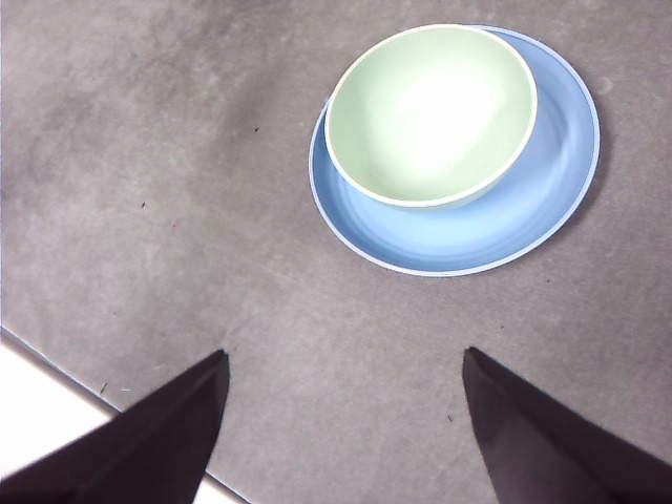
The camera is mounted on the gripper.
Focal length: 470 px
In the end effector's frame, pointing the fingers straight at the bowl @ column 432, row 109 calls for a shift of 0.070m right and 0.040m up.
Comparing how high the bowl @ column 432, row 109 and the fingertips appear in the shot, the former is higher.
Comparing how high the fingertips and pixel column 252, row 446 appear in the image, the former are higher.
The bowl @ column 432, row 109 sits 0.300m from the gripper's fingertips.
